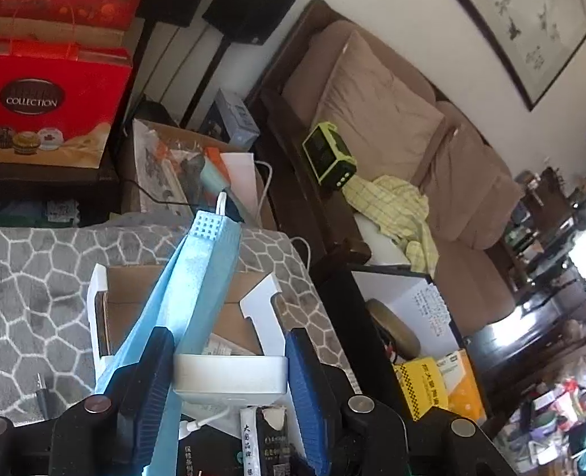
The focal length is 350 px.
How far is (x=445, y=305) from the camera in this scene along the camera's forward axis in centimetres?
66.0

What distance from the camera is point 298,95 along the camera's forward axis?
40.19 inches

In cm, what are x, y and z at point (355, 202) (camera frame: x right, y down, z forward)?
(18.2, -10.2, 99.6)

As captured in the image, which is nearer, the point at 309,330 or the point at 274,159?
the point at 309,330

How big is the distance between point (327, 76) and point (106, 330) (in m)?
0.939

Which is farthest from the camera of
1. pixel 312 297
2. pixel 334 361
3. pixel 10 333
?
pixel 312 297

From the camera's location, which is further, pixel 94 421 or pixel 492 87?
pixel 492 87

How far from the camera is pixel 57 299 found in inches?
10.27

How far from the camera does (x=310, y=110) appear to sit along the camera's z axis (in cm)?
99.3

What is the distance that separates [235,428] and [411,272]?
492mm

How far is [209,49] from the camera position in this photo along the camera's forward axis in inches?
35.83

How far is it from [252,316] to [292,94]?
860 mm

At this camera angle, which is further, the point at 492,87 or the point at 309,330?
the point at 492,87

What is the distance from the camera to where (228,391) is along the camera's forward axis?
0.113 meters

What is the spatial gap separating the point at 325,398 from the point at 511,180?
85.06 inches

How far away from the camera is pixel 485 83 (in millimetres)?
1496

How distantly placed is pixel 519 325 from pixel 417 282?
3350 mm

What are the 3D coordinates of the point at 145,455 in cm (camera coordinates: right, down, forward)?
(-3.2, 5.0, 6.4)

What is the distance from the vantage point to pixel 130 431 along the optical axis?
2.45 inches

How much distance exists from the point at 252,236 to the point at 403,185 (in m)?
0.763

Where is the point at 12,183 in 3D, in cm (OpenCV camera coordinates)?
(-50.0, -10.5, 48.3)

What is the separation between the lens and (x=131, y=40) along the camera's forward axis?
68.0 centimetres

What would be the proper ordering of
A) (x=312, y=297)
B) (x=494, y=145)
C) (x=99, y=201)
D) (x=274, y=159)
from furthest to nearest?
(x=494, y=145) → (x=274, y=159) → (x=99, y=201) → (x=312, y=297)
